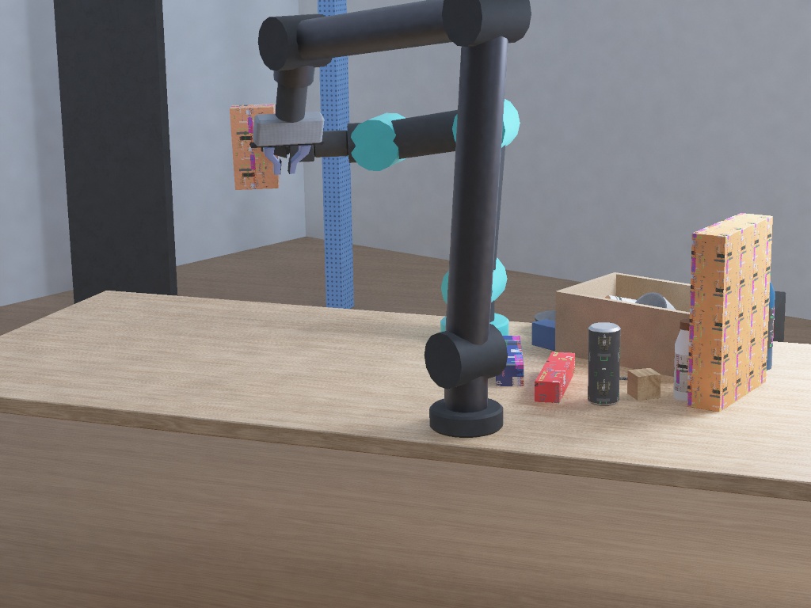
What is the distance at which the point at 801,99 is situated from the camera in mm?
5432

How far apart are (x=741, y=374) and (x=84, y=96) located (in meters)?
3.572

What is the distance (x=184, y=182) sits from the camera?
656.0cm

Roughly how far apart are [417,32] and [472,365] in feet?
1.720

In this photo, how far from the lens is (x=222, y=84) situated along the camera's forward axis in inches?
261.45

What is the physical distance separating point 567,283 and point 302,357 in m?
3.311

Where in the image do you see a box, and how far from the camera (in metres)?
(729, 310), 2.595 metres

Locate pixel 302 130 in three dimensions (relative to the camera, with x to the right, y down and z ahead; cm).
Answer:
(-18.1, -30.7, 278.9)

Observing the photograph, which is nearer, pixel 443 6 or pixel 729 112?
pixel 443 6

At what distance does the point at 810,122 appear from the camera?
5.425 meters

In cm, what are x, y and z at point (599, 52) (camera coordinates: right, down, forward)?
(72.8, -94.5, 593.4)

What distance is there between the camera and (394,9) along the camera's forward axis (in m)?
2.475

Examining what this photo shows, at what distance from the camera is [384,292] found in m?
6.074

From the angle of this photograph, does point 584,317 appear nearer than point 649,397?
No

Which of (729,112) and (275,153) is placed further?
(729,112)

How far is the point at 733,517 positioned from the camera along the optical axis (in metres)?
3.778

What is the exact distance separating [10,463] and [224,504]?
69.3 centimetres

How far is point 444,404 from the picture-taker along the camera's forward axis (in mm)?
2553

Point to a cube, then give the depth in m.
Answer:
[644,384], 2.681 m
